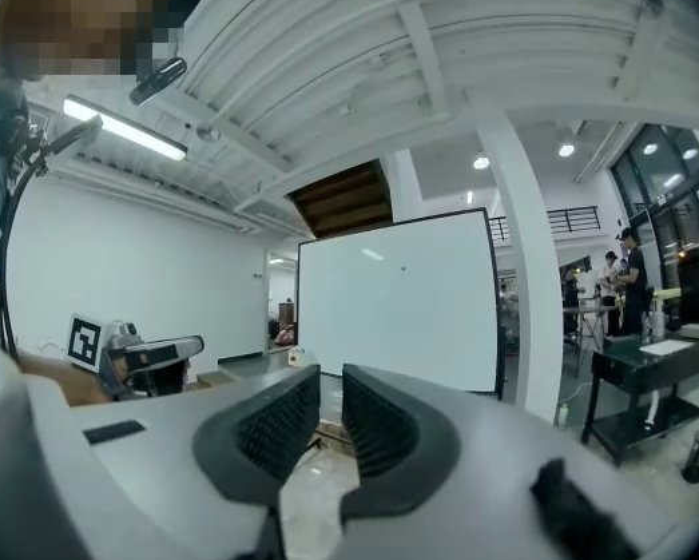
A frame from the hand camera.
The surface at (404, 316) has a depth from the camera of 102.4cm.
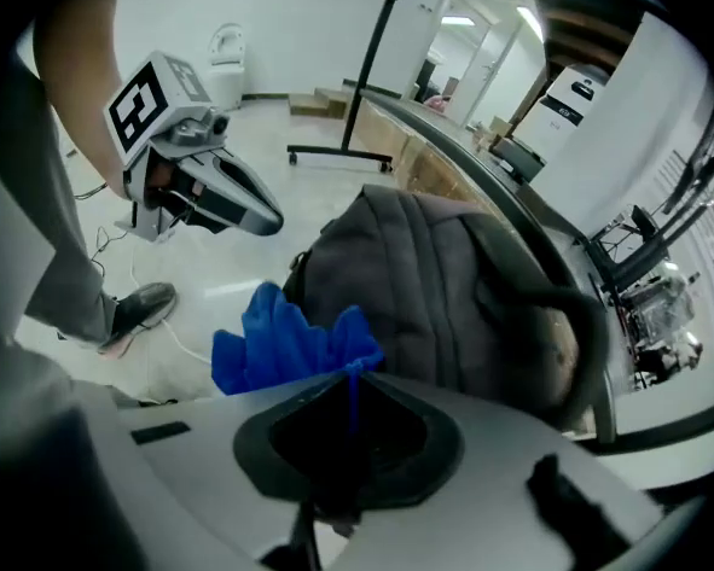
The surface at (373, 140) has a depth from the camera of 105.1cm.
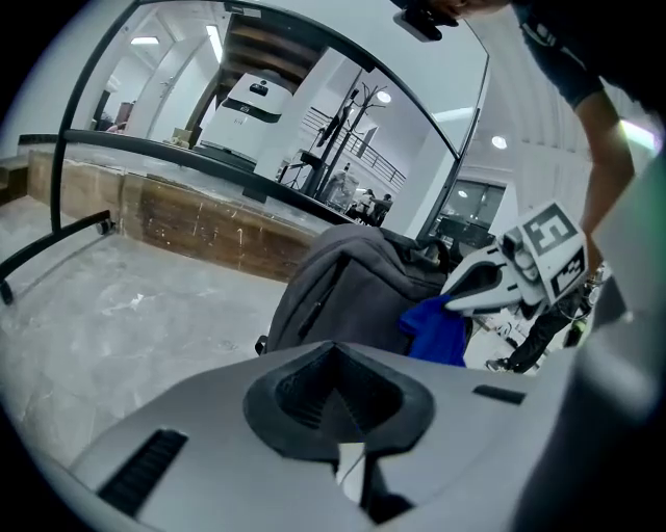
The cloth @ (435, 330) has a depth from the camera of 17.3cm.
